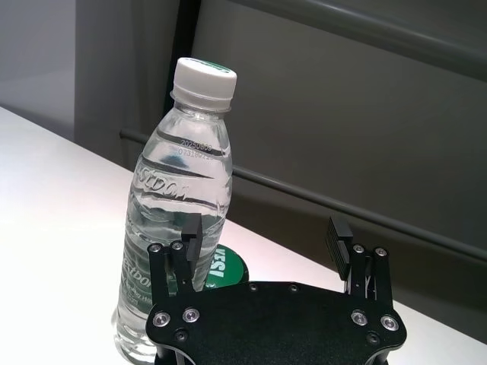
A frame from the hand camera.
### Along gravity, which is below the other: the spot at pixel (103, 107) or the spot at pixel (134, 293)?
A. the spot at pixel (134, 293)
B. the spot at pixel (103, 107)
B

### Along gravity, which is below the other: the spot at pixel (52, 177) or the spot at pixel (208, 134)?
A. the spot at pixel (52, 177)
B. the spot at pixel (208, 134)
A

